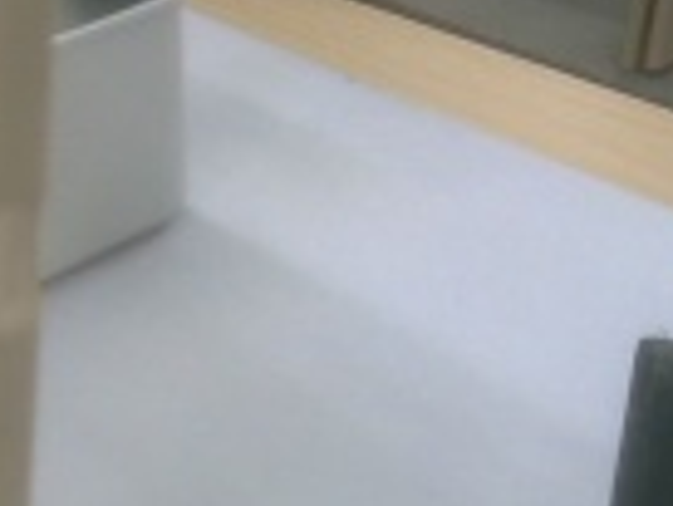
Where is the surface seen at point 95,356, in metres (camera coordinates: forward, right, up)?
(0.356, -0.082, -0.035)

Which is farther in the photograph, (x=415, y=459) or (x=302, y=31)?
(x=302, y=31)

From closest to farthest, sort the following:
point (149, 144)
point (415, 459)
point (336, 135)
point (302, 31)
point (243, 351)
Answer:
point (415, 459) → point (243, 351) → point (149, 144) → point (336, 135) → point (302, 31)

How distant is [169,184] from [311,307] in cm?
7.4

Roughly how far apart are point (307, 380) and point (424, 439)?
0.04 m

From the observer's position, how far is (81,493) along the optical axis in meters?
0.31

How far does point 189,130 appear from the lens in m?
0.47

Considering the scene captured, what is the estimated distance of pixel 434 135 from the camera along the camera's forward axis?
1.539 ft

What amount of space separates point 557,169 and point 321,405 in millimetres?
162

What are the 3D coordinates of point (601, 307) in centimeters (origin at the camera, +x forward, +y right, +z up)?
(37.9, 8.6, -1.9)

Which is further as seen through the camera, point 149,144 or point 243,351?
point 149,144

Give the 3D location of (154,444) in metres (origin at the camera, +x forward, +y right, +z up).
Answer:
(0.323, -0.056, -0.059)

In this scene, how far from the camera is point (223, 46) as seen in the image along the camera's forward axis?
53.6 cm

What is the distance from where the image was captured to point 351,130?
1.550ft

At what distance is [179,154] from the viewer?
0.40 m

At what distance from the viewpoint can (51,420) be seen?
33.1 centimetres

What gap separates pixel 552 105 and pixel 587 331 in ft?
0.63

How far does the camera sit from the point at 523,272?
39.4 centimetres

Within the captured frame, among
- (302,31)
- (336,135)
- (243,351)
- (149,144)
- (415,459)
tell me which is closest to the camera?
(415,459)

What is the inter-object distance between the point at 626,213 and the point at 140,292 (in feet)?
0.60

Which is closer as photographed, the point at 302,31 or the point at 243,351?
the point at 243,351

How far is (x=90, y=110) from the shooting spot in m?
0.36

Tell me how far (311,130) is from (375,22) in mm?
162
